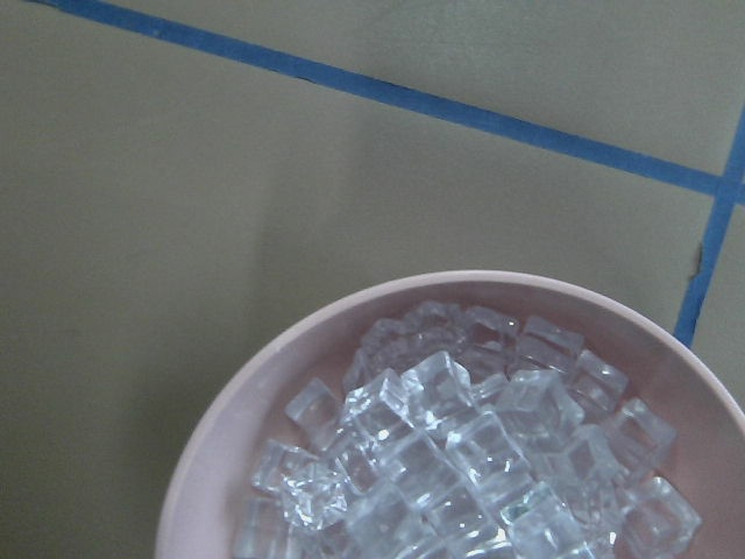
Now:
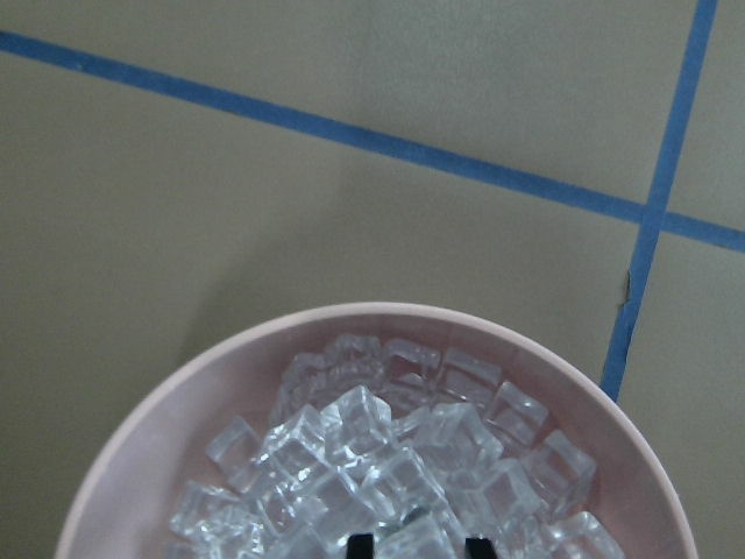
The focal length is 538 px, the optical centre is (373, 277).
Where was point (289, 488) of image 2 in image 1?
[370, 448]
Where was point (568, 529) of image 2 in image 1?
[642, 493]
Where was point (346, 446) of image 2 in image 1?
[428, 410]
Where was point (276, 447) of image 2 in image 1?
[359, 410]
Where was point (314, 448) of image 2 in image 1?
[399, 411]
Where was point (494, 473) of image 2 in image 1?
[575, 439]
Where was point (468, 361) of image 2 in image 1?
[549, 329]
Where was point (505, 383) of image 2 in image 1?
[585, 352]
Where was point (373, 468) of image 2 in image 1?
[453, 431]
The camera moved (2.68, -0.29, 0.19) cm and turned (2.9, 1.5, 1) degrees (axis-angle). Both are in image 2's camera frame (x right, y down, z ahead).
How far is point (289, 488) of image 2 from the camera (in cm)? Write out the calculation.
Same point in image 1: (370, 448)
Lens distortion: small
Without the rotation = (370, 448) rotated by (-2.9, -1.5, -1) degrees = (359, 479)
Shift in x = 359 - 289 = 70 px
Pixels from centre = 359 - 373 = -14 px
Depth = (focal length * move right - pixels from centre * move ahead) / shift = (538 * 2.68 - (-14) * 0.19) / 70 = (1441.84 - (-2.66)) / 70 = 1444.5 / 70 = 20.6 cm
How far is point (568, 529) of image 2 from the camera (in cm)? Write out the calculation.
Same point in image 1: (642, 493)
Lens distortion: small
Without the rotation = (642, 493) rotated by (-2.9, -1.5, -1) degrees = (634, 518)
Shift in x = 634 - 568 = 66 px
Pixels from centre = 634 - 373 = 261 px
Depth = (focal length * move right - pixels from centre * move ahead) / shift = (538 * 2.68 - 261 * 0.19) / 66 = (1441.84 - 49.59) / 66 = 1392.25 / 66 = 21.1 cm
